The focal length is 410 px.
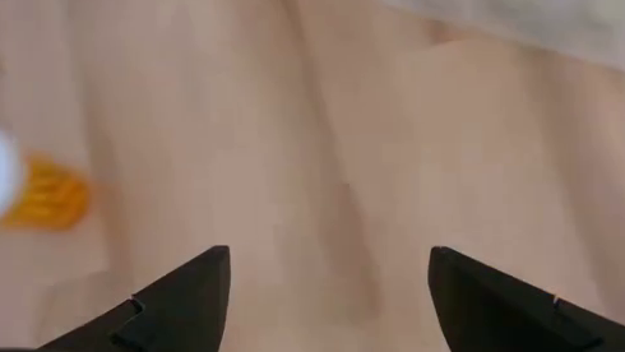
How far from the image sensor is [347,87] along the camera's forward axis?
0.257m

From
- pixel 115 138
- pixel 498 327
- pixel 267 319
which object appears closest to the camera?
pixel 498 327

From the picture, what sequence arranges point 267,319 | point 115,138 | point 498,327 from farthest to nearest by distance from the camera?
point 115,138
point 267,319
point 498,327

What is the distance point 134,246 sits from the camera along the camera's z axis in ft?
0.770

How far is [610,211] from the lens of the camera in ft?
0.784

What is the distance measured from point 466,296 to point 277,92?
0.633 ft

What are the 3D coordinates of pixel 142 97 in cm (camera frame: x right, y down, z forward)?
(-10.7, -4.9, 25.6)

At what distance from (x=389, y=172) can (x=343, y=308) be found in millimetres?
82

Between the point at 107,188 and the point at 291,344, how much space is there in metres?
0.142

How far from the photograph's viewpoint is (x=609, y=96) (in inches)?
10.01

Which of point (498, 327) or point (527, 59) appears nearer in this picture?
point (498, 327)

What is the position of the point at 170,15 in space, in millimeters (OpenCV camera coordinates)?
(-93, -104, 269)

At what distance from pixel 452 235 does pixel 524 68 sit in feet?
0.372

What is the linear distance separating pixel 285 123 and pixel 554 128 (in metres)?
0.159

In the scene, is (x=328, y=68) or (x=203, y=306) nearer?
(x=203, y=306)

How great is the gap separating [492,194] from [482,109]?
52 millimetres

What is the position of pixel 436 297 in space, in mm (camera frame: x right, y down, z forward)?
(30, 30, 102)

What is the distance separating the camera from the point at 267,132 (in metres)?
0.250

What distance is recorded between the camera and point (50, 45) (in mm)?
265

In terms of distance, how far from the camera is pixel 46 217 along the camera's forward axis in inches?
8.21

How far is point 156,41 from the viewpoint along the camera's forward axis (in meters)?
0.265

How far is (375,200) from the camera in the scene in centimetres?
24.1
